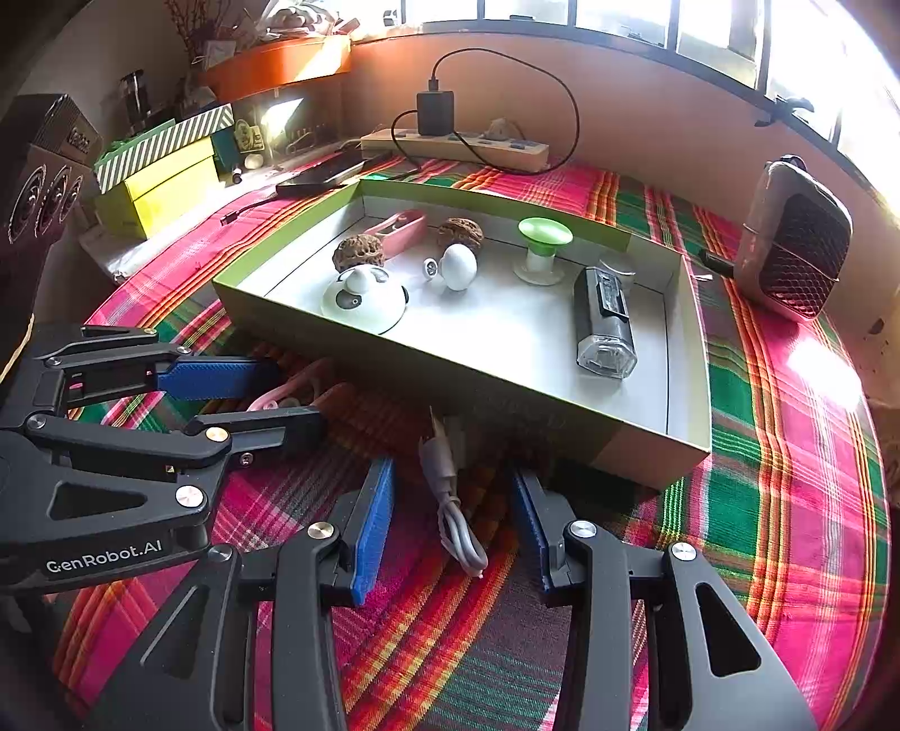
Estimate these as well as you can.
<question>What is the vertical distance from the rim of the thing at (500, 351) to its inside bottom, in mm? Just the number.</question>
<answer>35</answer>
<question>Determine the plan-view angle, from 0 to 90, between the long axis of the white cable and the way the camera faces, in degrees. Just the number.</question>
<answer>18</answer>
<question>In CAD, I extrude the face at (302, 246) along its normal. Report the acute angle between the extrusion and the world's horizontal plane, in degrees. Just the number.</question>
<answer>1</answer>
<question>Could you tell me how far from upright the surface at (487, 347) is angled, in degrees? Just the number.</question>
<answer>89</answer>
